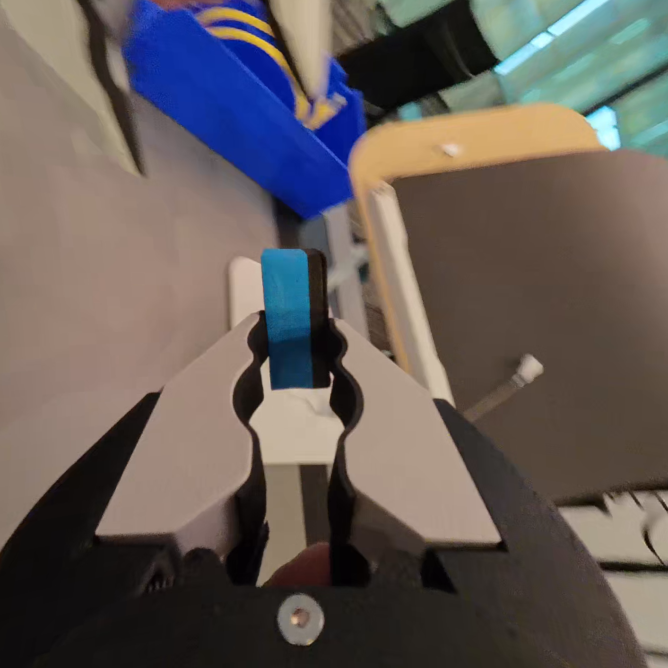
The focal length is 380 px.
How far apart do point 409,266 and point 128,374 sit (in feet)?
0.76

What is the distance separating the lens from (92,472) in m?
0.07

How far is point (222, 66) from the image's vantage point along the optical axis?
0.36 metres

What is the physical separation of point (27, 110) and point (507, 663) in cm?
41.7

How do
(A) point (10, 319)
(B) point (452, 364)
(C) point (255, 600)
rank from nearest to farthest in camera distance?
(C) point (255, 600)
(A) point (10, 319)
(B) point (452, 364)

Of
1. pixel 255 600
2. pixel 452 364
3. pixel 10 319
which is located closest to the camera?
pixel 255 600

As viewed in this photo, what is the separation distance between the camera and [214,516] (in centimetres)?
6.3

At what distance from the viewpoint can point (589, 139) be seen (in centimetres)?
38.7

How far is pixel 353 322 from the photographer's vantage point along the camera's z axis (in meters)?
0.58

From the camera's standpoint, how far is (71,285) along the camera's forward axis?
0.27 metres

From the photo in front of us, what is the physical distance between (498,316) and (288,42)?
10.08 inches

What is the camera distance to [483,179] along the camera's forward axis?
1.163 ft

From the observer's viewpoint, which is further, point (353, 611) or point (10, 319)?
point (10, 319)

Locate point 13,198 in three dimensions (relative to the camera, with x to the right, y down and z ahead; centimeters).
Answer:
(-22.9, -9.6, 25.7)

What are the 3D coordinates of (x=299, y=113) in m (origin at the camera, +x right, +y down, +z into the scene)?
(-0.039, -0.232, 0.417)

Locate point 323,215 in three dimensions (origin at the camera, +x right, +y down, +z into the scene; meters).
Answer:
(-0.020, -0.184, 0.611)

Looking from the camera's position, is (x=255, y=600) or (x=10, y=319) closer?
(x=255, y=600)

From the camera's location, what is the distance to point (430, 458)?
7.9cm

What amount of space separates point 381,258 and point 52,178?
0.874ft

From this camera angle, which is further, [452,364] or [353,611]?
[452,364]

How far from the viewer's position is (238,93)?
0.39 metres

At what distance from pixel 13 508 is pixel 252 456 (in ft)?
0.73

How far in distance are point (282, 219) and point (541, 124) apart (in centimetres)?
29.5
